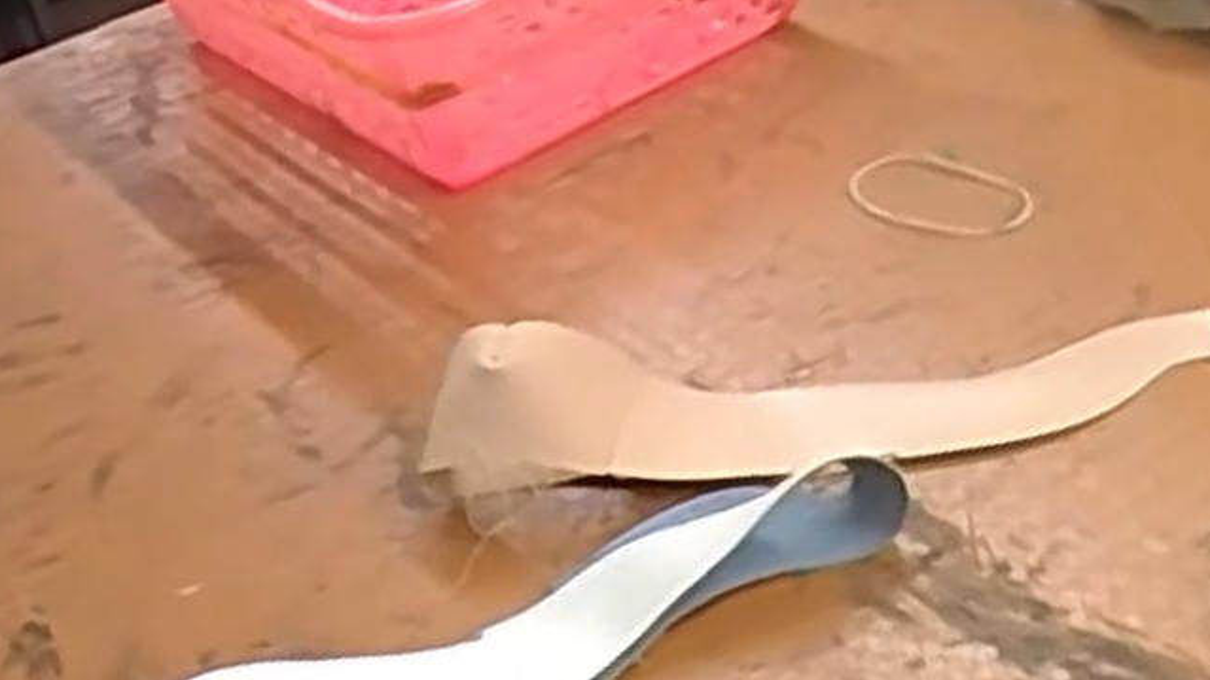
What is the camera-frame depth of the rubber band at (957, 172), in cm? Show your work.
Edge pixels: (848, 178), (1035, 215)
True size across the line of sight ≈ 9.0 cm
Size in the image = √((1035 − 848)² + (215 − 178)²) = 191 px
Focal length ≈ 1510 px
Depth = focal length × true size ÷ size in the image = 1510 × 9.0 ÷ 191 = 71.2 cm
